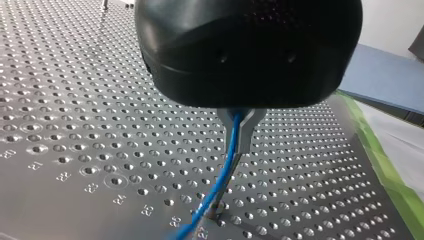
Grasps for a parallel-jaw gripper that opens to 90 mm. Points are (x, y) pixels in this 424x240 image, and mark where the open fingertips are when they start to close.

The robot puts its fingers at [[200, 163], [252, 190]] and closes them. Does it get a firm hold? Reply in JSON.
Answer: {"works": false, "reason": "misses"}

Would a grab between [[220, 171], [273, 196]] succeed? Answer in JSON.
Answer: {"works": false, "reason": "misses"}

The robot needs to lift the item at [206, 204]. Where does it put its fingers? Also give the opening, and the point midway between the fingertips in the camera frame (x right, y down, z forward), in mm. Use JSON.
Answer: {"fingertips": [[205, 183], [230, 214]], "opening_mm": 31, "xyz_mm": [1, 48, 213]}

